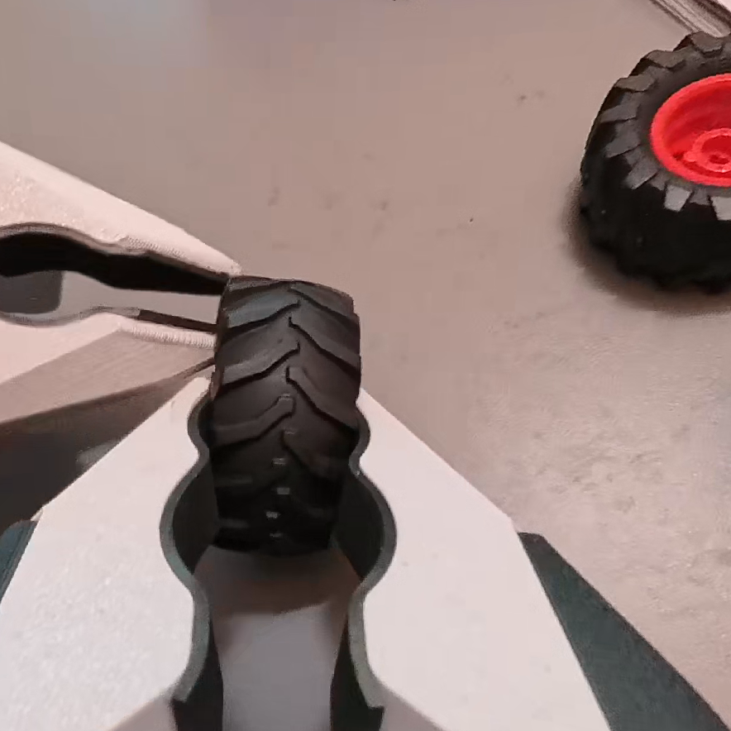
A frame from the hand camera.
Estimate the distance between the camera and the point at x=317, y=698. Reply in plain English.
Depth: 13.6 centimetres.
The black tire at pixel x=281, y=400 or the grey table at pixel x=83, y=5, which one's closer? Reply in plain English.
It's the black tire.
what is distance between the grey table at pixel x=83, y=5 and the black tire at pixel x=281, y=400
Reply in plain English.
That's roughly 23.2 centimetres.
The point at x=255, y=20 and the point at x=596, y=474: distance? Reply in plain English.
Somewhere around 19.1 centimetres.
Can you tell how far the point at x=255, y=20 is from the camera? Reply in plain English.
24.4 centimetres.
